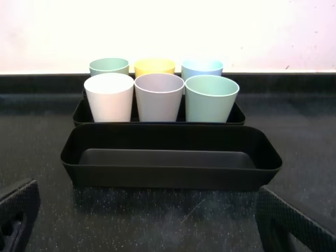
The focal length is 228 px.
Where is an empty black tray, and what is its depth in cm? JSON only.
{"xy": [161, 160], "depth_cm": 33.1}
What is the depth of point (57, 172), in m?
0.322
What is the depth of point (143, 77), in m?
0.385
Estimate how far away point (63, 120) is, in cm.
44.5
